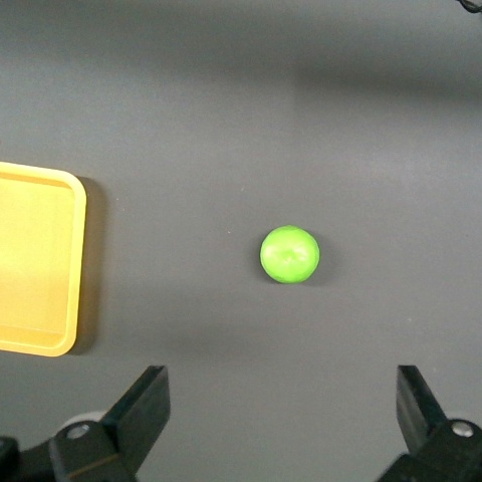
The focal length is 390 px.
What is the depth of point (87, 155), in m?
0.543
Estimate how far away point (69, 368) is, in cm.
58.3
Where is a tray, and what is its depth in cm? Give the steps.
Location: (31, 208)
Edge pixels: (21, 352), (32, 166)
Size in pixels = √((32 - 21)² + (352 - 166)²) = 186 px
Actual size ≈ 26.5 cm
Distance from the camera = focal length × actual size / size in pixels = 390 × 26.5 / 186 = 55.6 cm
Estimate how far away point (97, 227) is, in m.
0.556
